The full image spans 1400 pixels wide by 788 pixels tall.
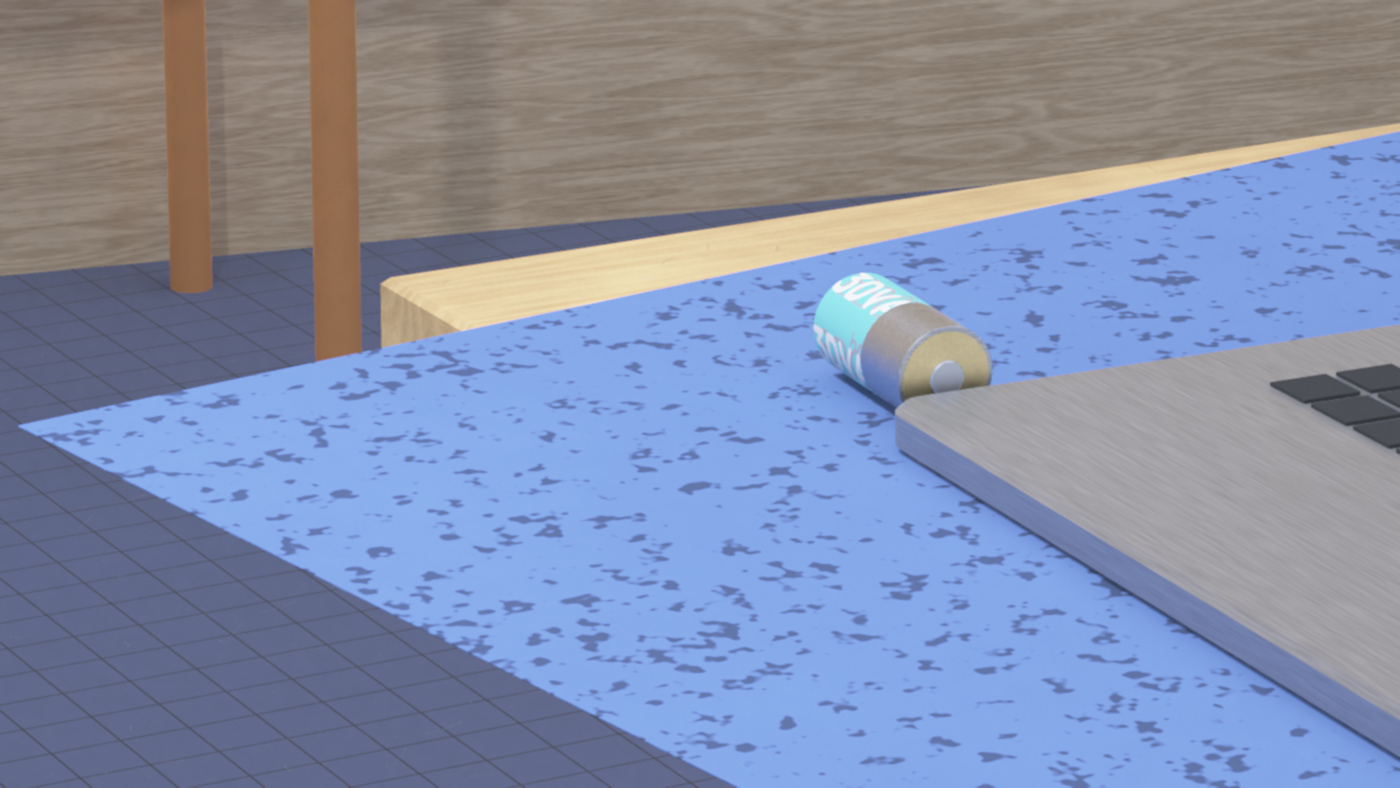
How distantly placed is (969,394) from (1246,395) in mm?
67

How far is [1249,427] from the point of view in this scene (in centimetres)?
132.6

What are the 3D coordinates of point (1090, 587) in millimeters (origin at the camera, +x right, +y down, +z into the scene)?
(88, 44, 1254)

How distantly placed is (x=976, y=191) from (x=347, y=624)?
1539 millimetres

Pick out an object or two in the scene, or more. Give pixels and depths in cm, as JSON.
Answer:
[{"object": "battery", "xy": [897, 341], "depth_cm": 135.9}]

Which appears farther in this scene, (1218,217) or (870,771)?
(1218,217)

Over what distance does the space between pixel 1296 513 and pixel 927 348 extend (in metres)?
0.126

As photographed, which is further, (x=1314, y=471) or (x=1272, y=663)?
(x=1314, y=471)

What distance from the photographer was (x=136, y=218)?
12.227ft

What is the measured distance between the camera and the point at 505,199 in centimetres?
380.9

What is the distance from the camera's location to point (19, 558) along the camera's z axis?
3.173 metres

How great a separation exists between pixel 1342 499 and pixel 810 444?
143 mm

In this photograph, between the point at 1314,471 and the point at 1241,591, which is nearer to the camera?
the point at 1241,591

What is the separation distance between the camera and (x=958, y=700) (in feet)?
3.892

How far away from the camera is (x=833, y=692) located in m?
1.191

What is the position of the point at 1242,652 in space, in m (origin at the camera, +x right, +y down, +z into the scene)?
(0.118, 0.056, 1.204)

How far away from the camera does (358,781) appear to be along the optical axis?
9.349 feet

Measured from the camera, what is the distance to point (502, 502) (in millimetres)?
1309
